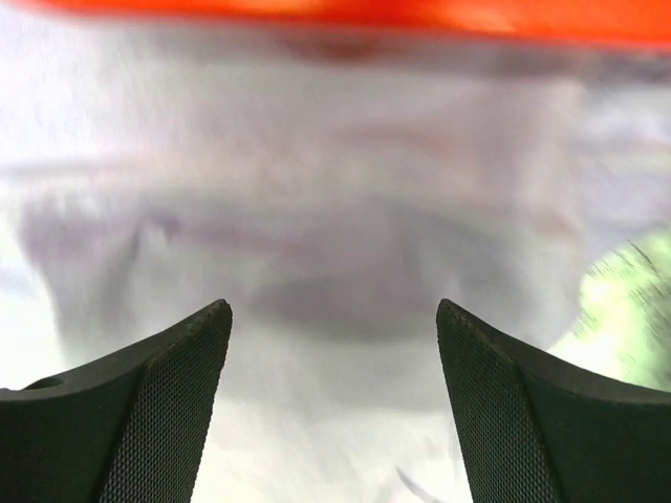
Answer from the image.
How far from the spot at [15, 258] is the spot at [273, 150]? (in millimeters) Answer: 119
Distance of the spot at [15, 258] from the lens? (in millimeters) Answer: 170
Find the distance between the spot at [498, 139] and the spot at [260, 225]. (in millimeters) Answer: 95
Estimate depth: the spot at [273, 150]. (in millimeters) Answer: 153
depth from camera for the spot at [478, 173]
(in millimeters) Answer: 154
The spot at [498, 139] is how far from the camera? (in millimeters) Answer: 150
